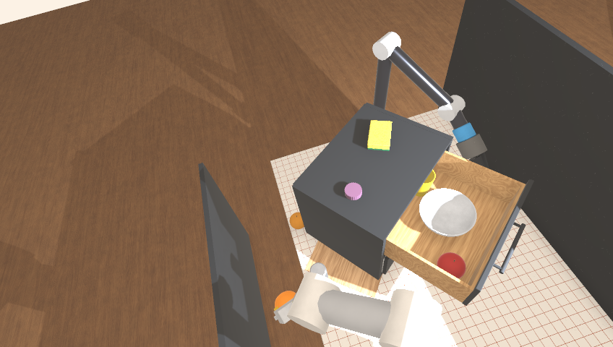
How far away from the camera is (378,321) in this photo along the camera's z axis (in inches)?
23.71

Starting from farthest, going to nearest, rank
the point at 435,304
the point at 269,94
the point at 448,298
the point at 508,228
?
the point at 269,94, the point at 448,298, the point at 508,228, the point at 435,304

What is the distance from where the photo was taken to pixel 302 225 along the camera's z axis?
1240 mm

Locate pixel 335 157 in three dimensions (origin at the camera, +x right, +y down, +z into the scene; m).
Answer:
(0.090, -0.051, 1.045)

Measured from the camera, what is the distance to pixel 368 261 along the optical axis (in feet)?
3.442

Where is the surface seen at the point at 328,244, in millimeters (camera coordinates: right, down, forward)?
(79, 257, 1191)

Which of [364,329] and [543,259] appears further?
[543,259]

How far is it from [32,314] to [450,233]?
7.349ft

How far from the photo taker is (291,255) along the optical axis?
1.855 metres

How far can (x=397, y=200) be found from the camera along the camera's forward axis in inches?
36.46

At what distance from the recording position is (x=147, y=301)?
1813 mm

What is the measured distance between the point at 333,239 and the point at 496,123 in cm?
72.2

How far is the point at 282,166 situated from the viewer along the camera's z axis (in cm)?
146.5

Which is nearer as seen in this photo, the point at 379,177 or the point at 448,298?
the point at 379,177

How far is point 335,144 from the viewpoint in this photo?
107.7cm

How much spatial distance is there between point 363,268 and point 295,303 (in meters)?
0.486

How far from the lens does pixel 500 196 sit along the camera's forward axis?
1.035 metres

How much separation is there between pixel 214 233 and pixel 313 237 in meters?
0.369

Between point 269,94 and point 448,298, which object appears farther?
point 269,94

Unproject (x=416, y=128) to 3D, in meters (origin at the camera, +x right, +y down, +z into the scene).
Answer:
(0.355, -0.146, 1.070)

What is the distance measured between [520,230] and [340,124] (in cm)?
160.2

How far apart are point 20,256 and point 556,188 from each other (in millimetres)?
2838

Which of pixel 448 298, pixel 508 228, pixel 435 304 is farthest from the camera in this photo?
pixel 448 298
